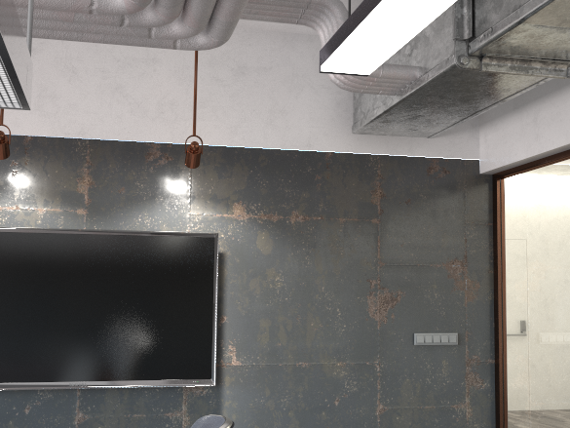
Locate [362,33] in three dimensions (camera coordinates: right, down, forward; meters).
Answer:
(0.27, -0.62, 2.97)

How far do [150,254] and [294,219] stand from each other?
982 mm

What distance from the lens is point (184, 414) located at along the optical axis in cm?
553

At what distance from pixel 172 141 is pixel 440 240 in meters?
1.95

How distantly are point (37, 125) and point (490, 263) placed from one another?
10.4 ft

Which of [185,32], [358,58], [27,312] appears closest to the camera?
[358,58]

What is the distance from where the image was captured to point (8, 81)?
3212 millimetres

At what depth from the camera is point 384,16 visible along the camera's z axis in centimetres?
278

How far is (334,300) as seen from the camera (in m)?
5.79

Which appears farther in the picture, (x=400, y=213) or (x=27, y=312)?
(x=400, y=213)

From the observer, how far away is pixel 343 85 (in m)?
4.95

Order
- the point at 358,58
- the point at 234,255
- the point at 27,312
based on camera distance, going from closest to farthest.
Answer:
the point at 358,58
the point at 27,312
the point at 234,255

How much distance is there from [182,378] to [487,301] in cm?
217

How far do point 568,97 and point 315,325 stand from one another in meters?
2.19

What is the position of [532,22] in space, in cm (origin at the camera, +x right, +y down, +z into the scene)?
(102, -79, 349)

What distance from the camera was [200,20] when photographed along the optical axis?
13.1 feet

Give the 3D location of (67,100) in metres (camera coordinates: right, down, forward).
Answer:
(-1.37, -0.72, 5.57)

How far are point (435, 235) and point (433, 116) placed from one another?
1.00 metres

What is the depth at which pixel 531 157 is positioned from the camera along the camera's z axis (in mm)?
5365

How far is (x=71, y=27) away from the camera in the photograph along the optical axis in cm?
416

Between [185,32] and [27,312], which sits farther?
[27,312]

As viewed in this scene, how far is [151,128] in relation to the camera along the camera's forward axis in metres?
5.65

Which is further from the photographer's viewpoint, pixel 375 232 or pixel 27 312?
pixel 375 232
